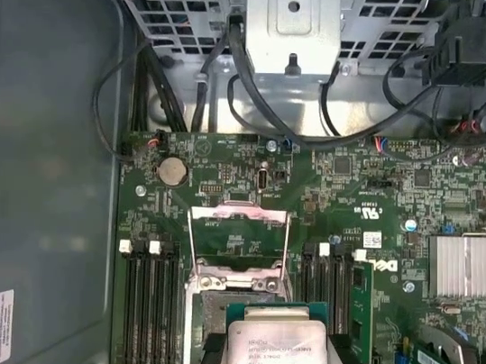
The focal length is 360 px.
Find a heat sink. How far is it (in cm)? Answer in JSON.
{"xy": [465, 267], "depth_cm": 24.5}
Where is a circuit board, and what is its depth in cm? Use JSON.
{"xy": [331, 195], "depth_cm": 25.9}
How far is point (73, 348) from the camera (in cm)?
20.8
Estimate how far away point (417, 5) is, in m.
0.21
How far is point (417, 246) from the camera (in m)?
0.26
